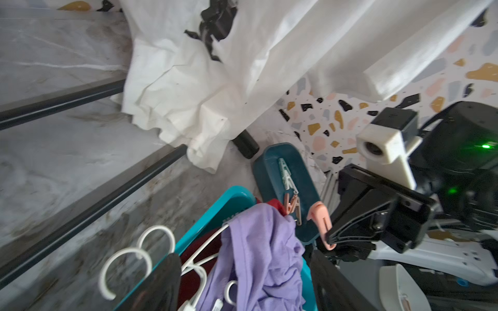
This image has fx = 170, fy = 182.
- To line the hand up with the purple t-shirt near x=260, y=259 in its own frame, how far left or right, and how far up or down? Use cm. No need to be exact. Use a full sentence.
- In gripper coordinates, pointing the fingers straight at the purple t-shirt near x=260, y=259 calls for a shift of 2 cm to the right and 14 cm down.
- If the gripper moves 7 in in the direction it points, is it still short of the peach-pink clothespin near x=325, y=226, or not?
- no
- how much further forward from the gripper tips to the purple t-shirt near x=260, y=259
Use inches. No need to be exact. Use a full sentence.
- In the gripper's forward direction, the gap from the tips to the purple t-shirt near x=260, y=259 measures 4 in.
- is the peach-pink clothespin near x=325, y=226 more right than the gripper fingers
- yes
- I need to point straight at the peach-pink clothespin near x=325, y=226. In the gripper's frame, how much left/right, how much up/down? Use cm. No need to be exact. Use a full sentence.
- The alignment correction needed for the peach-pink clothespin near x=325, y=226 in gripper coordinates is 10 cm to the right and 7 cm down.
